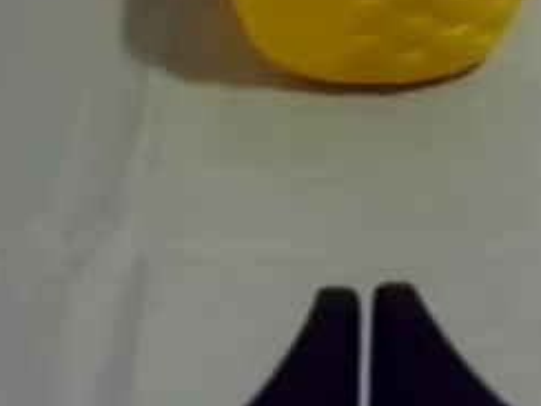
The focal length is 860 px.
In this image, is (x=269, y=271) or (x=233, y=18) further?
(x=233, y=18)

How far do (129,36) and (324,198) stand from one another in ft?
0.54

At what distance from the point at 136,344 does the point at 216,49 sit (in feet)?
0.64

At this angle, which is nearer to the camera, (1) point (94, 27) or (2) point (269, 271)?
(2) point (269, 271)

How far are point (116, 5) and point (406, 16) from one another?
0.19 metres

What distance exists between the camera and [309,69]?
0.44 metres

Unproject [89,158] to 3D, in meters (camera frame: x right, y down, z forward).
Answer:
(-0.088, -0.021, 0.412)

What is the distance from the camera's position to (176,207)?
39.0 centimetres

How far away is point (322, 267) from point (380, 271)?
24mm

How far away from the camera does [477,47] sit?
437mm

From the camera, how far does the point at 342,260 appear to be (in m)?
0.37

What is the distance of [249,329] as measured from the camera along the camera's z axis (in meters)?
0.34

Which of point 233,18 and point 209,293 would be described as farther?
point 233,18

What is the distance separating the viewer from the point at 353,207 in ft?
1.28

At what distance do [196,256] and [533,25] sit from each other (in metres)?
0.26

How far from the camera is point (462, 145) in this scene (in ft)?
1.37

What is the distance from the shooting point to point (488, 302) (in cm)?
35.0

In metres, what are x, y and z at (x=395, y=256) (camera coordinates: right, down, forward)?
(0.054, 0.023, 0.370)

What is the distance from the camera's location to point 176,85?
0.45 meters

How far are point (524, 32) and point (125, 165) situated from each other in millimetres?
246

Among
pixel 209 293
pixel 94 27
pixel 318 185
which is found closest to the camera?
pixel 209 293

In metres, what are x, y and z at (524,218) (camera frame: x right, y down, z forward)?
(0.116, 0.008, 0.384)

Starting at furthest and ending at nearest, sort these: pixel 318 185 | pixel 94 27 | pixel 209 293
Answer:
pixel 94 27 > pixel 318 185 > pixel 209 293
